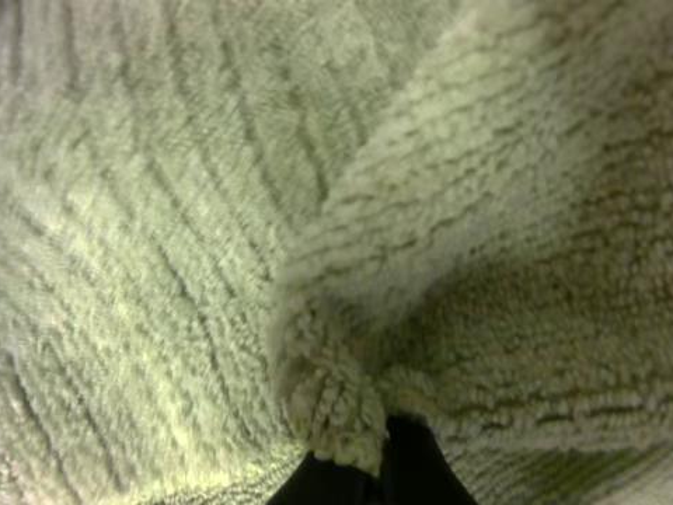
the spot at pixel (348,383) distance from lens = 8.2cm.
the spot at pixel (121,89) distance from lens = 8.8cm.
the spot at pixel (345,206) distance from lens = 8.7cm.
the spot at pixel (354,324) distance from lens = 8.9cm.
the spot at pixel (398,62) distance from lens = 8.5cm.
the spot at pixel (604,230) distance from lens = 8.7cm.
